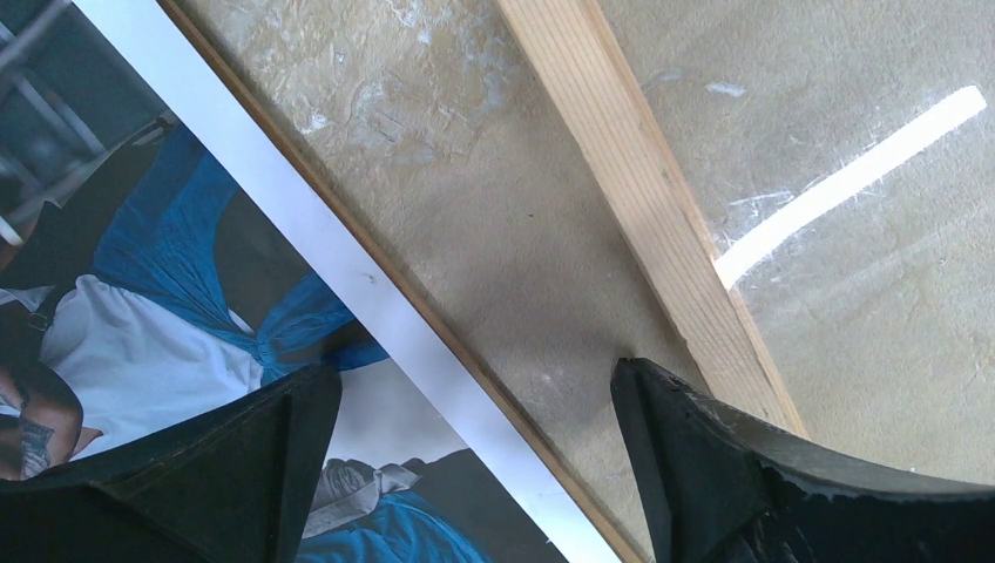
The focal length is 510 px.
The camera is 13.4 centimetres above the tabletop.
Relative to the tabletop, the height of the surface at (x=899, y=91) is 0.0 centimetres.
